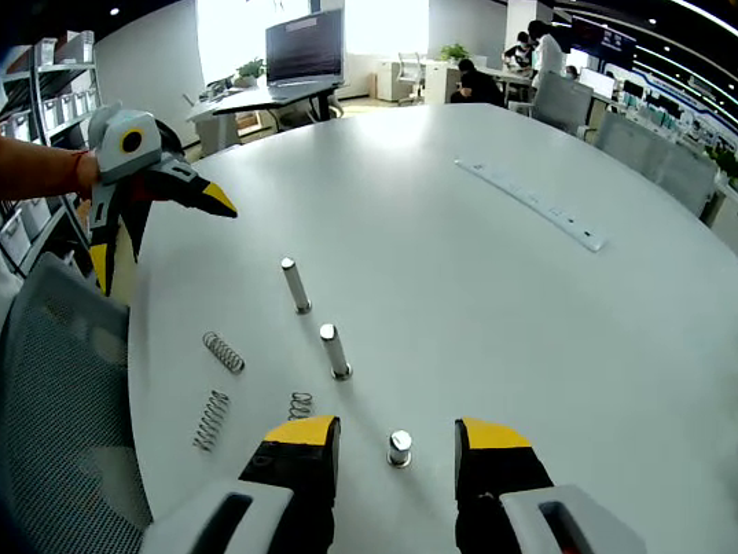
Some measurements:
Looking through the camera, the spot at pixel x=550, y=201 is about 396mm away.
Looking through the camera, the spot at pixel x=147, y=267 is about 334mm away.
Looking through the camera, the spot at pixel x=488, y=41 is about 3863mm away.
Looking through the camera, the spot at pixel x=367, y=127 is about 666mm away.
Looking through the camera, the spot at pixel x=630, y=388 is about 175mm away.
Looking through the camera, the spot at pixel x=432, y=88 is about 3188mm away.
